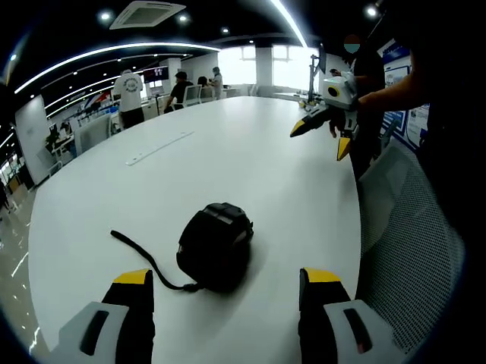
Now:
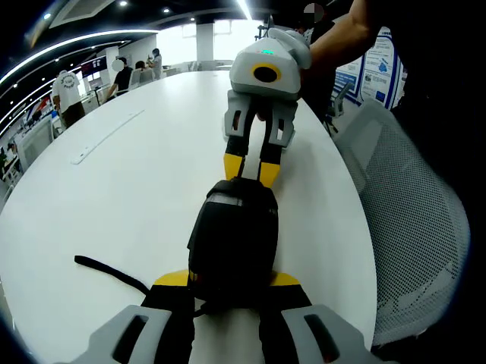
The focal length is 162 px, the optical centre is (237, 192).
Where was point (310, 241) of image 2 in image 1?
[294, 262]
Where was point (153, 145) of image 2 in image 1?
[199, 161]
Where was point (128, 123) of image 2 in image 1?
[182, 137]
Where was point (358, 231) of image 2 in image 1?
[344, 267]
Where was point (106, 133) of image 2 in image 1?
[162, 141]
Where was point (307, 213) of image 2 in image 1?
[301, 240]
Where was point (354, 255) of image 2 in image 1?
hidden
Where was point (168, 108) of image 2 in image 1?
[219, 130]
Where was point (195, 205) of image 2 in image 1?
hidden
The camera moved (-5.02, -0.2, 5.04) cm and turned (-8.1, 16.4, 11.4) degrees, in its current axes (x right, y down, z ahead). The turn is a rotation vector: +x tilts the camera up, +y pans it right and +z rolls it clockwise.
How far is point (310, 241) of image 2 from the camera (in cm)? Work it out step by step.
Same point in image 1: (294, 262)
Lens distortion: too large to triangulate
Depth: about 15.7 cm
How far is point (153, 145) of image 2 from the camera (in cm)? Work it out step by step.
Same point in image 1: (199, 161)
Lens distortion: too large to triangulate
Depth: about 28.3 cm
